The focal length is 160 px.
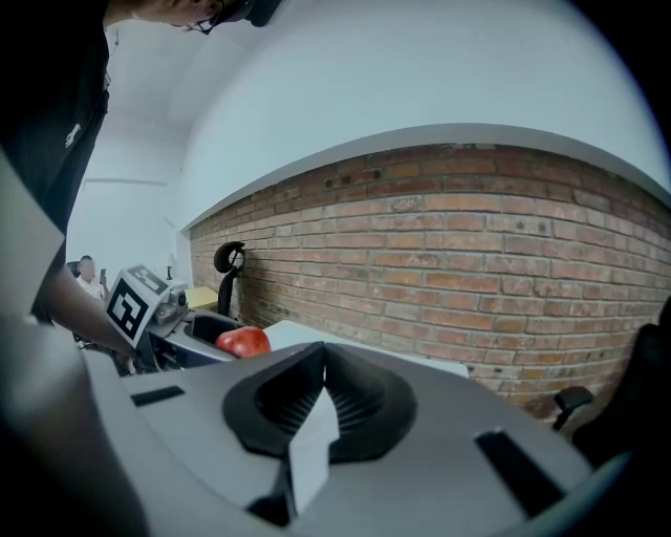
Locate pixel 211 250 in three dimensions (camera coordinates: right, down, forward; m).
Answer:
(-1.087, -0.160, 1.224)

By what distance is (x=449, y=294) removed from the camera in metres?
0.41

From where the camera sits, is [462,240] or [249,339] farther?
[462,240]

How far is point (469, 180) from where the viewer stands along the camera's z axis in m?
0.34

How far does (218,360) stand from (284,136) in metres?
0.69

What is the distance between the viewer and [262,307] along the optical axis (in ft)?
2.83

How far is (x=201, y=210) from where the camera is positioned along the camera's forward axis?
97.7cm

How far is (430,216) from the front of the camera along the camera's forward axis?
0.41 metres

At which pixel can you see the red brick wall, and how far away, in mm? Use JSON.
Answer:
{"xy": [472, 242], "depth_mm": 359}

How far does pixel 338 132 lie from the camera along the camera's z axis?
380 mm

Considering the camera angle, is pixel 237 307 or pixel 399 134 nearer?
pixel 399 134

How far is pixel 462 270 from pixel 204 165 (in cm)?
171.0

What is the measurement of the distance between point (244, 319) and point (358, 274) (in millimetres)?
899

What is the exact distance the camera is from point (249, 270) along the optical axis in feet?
2.95

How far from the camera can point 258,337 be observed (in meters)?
0.20

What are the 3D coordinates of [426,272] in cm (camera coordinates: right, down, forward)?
(27.9, 1.3, 43.5)

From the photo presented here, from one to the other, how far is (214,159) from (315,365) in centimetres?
136.2

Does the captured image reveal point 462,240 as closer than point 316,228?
Yes
